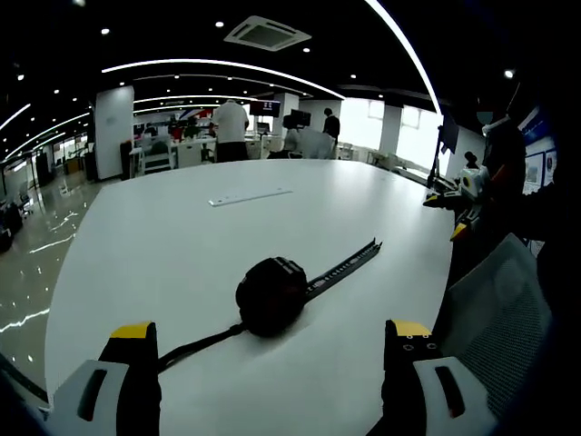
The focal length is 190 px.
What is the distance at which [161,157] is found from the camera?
2326 millimetres

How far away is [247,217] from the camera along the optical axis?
47.9 centimetres

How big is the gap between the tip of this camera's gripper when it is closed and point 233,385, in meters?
0.12

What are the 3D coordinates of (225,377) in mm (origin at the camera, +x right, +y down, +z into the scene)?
(-61, 160, 160)

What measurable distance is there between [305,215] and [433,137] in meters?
5.87

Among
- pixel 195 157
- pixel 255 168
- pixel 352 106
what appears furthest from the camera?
pixel 352 106

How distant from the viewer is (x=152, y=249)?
0.33m

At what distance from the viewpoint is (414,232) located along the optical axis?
0.49m

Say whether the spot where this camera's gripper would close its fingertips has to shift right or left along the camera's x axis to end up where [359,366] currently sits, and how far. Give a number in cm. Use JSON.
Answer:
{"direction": "right", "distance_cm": 9.0}

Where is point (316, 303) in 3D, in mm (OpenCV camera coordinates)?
(51, 106, 264)

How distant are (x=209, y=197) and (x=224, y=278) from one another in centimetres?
37.0

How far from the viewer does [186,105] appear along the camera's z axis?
16.662 feet

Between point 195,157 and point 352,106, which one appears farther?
point 352,106

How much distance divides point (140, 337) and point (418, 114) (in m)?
6.53

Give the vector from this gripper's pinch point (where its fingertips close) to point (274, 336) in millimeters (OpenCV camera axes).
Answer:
(-12, 72, 99)

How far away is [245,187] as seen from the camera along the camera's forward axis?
0.68m

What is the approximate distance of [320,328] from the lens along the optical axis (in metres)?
0.23

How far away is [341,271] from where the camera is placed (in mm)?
321

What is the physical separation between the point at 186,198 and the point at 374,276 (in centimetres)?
57.1

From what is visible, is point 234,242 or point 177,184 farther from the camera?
point 177,184

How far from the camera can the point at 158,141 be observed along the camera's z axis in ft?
7.59

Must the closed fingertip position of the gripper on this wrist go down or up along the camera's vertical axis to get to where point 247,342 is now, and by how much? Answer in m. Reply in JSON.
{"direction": "down", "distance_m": 0.076}

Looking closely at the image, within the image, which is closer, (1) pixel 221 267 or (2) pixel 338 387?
(2) pixel 338 387

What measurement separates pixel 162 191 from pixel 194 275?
19.85 inches

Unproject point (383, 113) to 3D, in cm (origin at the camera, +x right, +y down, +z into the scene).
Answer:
(315.9, -361.5, 455.4)

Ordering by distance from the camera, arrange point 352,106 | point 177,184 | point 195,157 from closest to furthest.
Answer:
point 177,184 → point 195,157 → point 352,106

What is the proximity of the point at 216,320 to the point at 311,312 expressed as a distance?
130 mm
